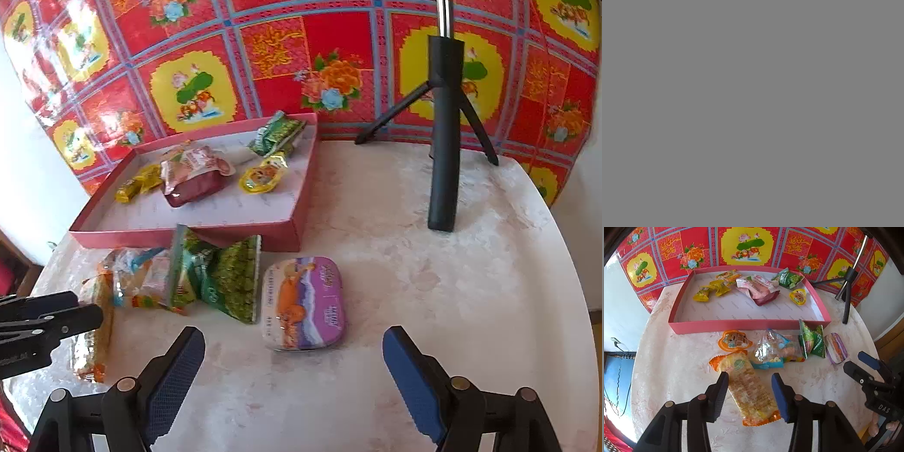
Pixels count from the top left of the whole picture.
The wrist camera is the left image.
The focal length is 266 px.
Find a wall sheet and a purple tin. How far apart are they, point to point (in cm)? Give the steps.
Wall sheet: at (276, 45), depth ≈ 20.4 cm
Purple tin: at (303, 304), depth ≈ 14.9 cm
Offset in the image plane ≈ 23.9 cm
Depth offset = 20.4 - 14.9 = 5.5 cm
Total distance = √(offset in the image plane² + depth offset²) = √(23.9² + 5.5²) = 24.5 cm
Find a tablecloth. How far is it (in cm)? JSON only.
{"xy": [446, 313], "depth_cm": 14.4}
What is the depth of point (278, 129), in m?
0.250
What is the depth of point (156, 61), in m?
0.219
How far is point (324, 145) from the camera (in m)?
0.280
